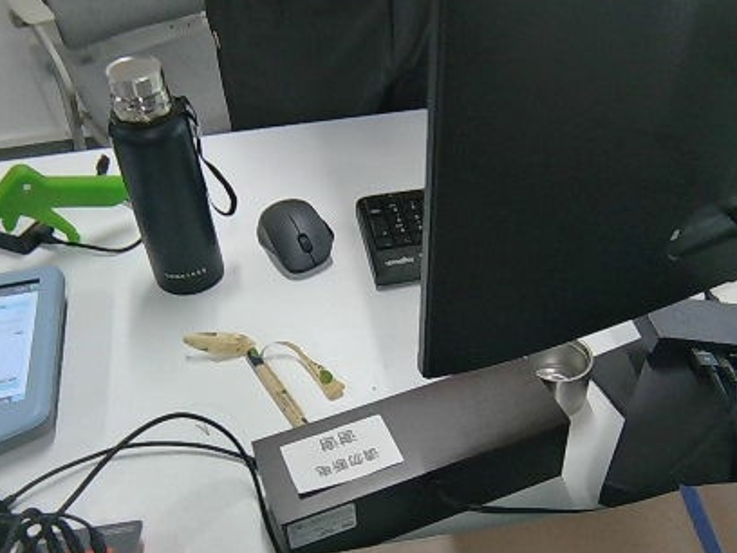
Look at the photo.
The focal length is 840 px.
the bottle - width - 7.1 centimetres.
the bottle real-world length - 22.9 centimetres.
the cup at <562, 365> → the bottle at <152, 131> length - 40.4 centimetres.
